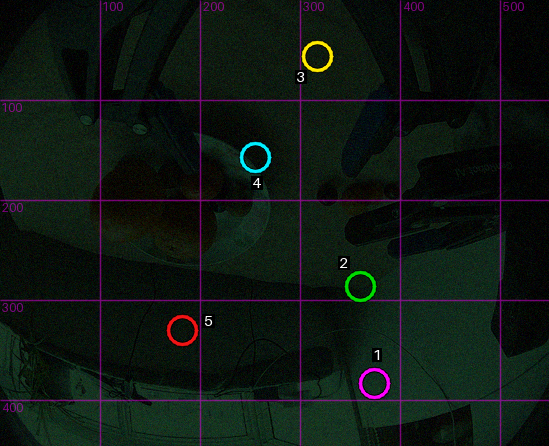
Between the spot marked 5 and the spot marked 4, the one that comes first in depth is the spot marked 4.
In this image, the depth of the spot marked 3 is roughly 5.2 in.
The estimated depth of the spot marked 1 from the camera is 14.9 in.
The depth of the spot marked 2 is 19.3 in.
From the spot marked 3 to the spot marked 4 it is 4.7 in.
